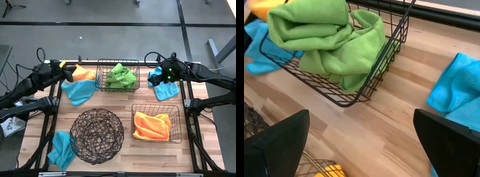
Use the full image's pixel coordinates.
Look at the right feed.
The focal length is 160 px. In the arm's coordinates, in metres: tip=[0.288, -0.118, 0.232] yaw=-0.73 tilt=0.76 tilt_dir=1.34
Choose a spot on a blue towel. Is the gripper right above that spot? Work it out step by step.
Blue towel: at (473, 93)
Where the gripper would land: (404, 130)
Offset right in the image ≈ 0.121 m
Offset up in the image ≈ 0.057 m
Image right, in the arm's axes = (cos(yaw), sin(yaw)) = (cos(-0.73), sin(-0.73)) = (0.745, -0.667)
Image up, in the arm's axes = (-sin(yaw), cos(yaw)) = (0.667, 0.745)
Move = offset right * image right + offset up * image up = 0.121 * (0.745, -0.667) + 0.057 * (0.667, 0.745) = (0.128, -0.038) m
New position = tip + move = (0.288, -0.118) + (0.128, -0.038) = (0.416, -0.156) m
Distance to move = sqrt(0.128^2 + (-0.038)^2) = 0.134 m
Lined up (within 0.02 m)? 0.134 >= 0.02, so no
